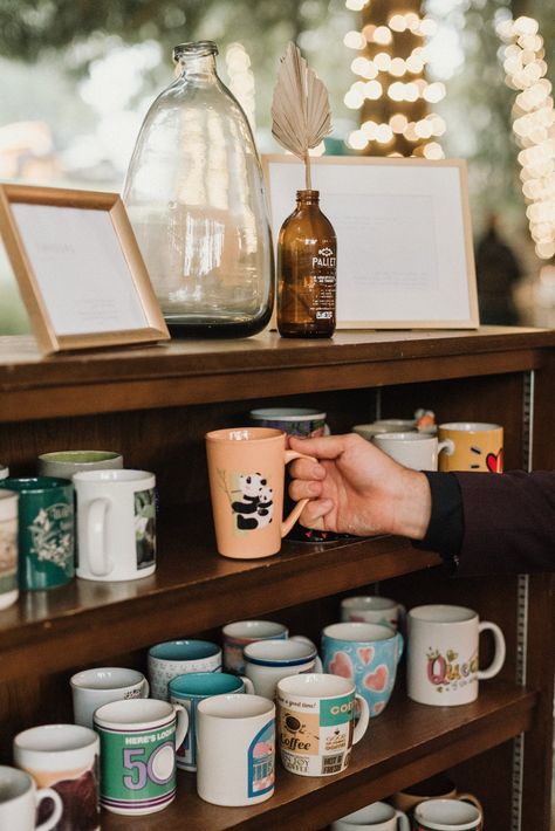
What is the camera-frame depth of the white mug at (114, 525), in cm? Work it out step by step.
Edge pixels: (116, 469), (115, 582)
Physical span parallel to the image plane: about 11.8 cm
Span in pixels = sqrt((116 - 115)^2 + (582 - 469)^2) = 113 px
Focal length: about 1040 px
Depth = focal length * physical span / span in pixels = 1040 * 11.8 / 113 = 108.6 cm
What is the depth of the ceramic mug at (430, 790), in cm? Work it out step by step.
Edge pixels: (391, 803), (476, 796)
Physical span parallel to the image plane: about 13.6 cm
Span in pixels = sqrt((476 - 391)^2 + (803 - 796)^2) = 85 px
Depth = focal length * physical span / span in pixels = 1040 * 13.6 / 85 = 166.4 cm
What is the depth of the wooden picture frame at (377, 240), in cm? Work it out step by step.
Edge pixels: (272, 238), (473, 240)
Physical span parallel to the image plane: about 30.1 cm
Span in pixels = sqrt((473 - 272)^2 + (240 - 238)^2) = 201 px
Depth = focal length * physical span / span in pixels = 1040 * 30.1 / 201 = 155.7 cm
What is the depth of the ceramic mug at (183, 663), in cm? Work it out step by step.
Edge pixels: (147, 669), (222, 669)
Physical span parallel to the image plane: about 10.0 cm
Span in pixels = 222 - 147 = 75 px
Depth = focal length * physical span / span in pixels = 1040 * 10.0 / 75 = 138.7 cm
